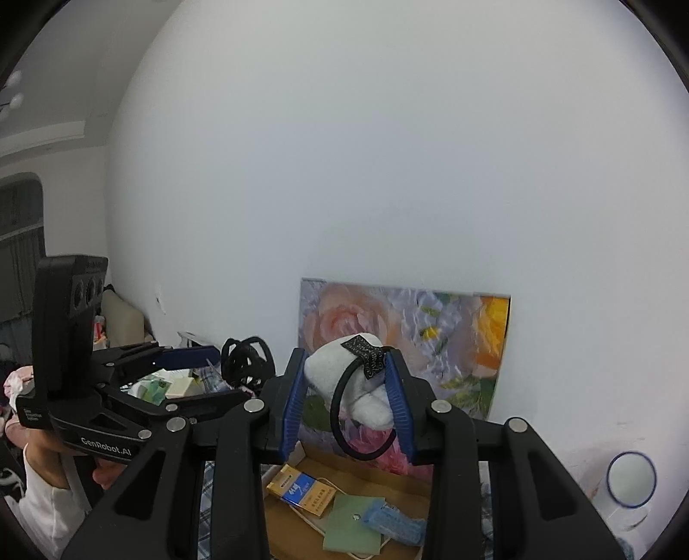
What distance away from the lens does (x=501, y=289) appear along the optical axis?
26.6cm

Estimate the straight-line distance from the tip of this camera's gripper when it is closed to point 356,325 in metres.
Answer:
0.22

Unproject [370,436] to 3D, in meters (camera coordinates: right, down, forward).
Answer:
(0.038, 0.212, 0.335)

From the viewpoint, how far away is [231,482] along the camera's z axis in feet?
0.15

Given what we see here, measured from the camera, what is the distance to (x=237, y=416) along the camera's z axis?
0.07 meters

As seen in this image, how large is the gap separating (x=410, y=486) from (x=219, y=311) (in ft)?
1.83

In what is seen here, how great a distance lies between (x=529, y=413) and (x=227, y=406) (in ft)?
1.19

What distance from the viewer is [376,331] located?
0.33 metres

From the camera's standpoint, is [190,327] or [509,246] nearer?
[509,246]

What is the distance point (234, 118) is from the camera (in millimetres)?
455

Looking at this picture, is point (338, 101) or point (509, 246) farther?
point (338, 101)

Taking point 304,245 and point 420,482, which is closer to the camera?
point 420,482

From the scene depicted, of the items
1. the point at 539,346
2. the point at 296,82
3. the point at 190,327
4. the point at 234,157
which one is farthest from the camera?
the point at 190,327

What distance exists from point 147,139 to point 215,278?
0.82m

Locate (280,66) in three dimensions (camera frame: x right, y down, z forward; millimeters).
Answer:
(-122, -426, 367)

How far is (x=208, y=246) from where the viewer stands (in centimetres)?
57.7

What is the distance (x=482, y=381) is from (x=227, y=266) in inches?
20.72

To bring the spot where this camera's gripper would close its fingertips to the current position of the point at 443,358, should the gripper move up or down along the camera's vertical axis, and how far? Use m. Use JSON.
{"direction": "down", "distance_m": 0.044}

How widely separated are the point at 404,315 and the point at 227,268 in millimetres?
413

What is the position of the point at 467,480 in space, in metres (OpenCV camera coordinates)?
(0.029, 0.044, 0.044)

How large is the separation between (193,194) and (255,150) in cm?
27.5

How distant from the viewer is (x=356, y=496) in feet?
0.93

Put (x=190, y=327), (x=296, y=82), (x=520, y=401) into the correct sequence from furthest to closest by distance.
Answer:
(x=190, y=327) > (x=296, y=82) > (x=520, y=401)

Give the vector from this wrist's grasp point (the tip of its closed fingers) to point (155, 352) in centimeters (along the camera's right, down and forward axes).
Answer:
(-15.8, 1.7, 4.6)

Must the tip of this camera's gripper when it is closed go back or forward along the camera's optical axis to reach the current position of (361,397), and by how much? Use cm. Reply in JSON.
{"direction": "back", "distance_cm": 2.4}

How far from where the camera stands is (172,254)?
0.72m

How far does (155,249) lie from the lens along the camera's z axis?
814 millimetres
